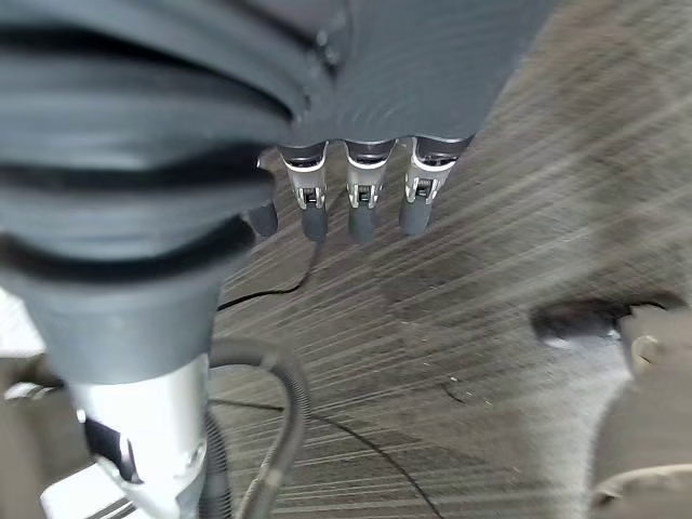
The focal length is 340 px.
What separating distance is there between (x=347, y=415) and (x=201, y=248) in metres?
0.700

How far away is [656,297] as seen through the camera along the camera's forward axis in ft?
1.499

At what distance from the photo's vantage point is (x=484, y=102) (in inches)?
3.40

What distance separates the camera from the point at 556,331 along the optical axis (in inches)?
19.64

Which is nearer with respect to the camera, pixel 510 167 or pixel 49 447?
pixel 49 447

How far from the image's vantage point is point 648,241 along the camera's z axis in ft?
1.476

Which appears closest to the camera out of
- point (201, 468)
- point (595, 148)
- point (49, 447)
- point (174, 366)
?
point (174, 366)

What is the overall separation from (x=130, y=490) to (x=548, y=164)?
0.582m

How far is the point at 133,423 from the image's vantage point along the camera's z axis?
0.218ft

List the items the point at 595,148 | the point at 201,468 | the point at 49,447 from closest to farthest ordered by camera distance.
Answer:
the point at 201,468, the point at 49,447, the point at 595,148

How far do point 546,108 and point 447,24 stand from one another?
54.4cm

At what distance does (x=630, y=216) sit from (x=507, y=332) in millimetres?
225

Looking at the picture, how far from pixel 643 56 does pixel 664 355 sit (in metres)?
0.378

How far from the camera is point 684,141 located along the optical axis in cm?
41.6

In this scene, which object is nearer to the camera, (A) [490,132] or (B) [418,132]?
(B) [418,132]

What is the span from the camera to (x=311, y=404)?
736 mm

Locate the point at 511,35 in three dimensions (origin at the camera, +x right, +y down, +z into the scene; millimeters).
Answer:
(33, -44, 62)

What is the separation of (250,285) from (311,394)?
27.4cm

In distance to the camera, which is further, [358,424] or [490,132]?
[358,424]

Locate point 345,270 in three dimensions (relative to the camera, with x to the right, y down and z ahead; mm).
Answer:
(32, -13, 653)

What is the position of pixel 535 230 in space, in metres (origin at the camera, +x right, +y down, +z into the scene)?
(0.306, -0.070, 0.504)

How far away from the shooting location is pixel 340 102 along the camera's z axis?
0.073 metres

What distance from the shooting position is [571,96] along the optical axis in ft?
1.517
